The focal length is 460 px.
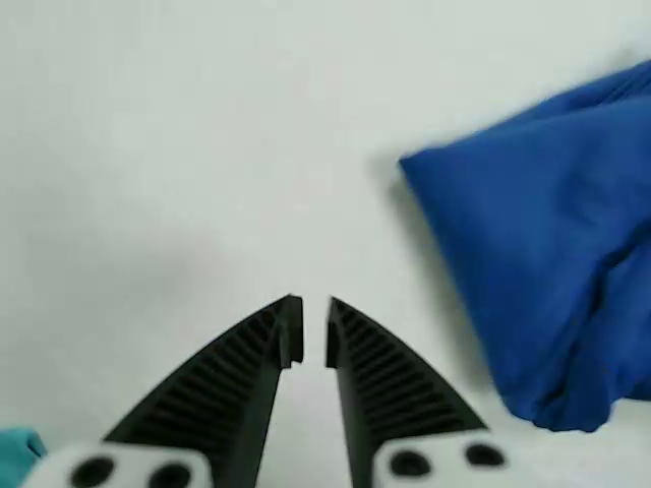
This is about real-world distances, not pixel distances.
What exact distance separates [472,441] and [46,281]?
0.246 m

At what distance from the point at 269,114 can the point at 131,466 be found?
182 mm

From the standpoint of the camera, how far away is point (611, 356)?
8.15 inches

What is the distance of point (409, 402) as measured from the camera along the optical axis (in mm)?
89

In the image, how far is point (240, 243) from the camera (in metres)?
0.232

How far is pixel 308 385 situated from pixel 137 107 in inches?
6.55

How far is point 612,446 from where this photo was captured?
0.219m

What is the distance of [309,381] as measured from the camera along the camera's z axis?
0.236 m

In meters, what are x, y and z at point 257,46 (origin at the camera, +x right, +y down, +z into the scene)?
(-0.032, -0.096, 0.222)

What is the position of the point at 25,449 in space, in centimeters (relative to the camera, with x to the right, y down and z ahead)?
(-16.2, 11.1, 24.9)

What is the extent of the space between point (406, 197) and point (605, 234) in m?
0.090

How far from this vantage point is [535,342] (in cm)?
21.4

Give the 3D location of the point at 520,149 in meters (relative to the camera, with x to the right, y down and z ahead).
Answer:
(0.086, -0.042, 0.203)

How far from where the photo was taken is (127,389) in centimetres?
25.0

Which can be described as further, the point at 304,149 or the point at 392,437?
the point at 304,149

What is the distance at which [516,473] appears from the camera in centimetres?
7.2

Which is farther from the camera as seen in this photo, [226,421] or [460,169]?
[460,169]

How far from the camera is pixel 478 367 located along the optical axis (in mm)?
223

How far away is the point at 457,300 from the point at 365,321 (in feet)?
0.382

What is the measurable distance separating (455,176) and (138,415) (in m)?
0.165

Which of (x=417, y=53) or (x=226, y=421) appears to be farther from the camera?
(x=417, y=53)
